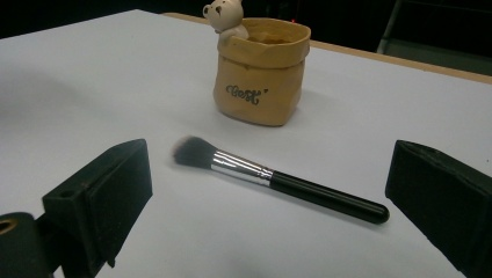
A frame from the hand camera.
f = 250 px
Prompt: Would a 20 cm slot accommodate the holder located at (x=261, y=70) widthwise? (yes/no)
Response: yes

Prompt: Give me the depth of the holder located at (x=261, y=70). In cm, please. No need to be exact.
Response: Somewhere near 20 cm.

